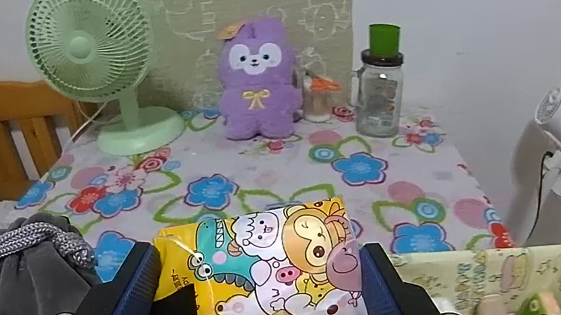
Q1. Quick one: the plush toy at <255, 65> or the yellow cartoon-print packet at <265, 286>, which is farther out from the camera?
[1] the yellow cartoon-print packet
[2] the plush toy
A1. [2] the plush toy

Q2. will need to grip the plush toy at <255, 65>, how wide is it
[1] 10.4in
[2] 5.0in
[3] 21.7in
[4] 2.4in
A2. [2] 5.0in

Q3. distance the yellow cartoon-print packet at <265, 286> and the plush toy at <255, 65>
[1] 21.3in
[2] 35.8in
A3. [1] 21.3in

